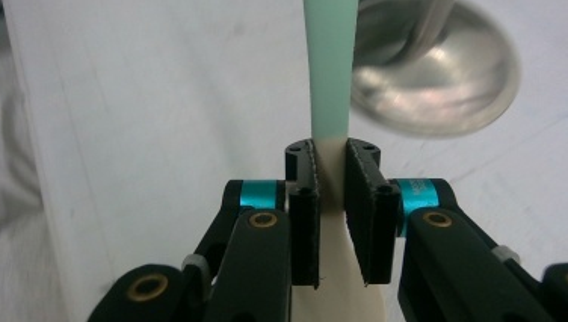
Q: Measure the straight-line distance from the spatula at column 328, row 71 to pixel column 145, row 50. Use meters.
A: 0.207 m
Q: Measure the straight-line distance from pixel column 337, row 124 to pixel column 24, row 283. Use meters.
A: 0.258 m
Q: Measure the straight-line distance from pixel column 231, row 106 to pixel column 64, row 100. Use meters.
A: 0.121 m
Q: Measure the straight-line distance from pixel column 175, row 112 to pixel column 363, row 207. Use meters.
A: 0.178 m
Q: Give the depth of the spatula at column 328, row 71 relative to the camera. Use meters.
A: 0.095 m
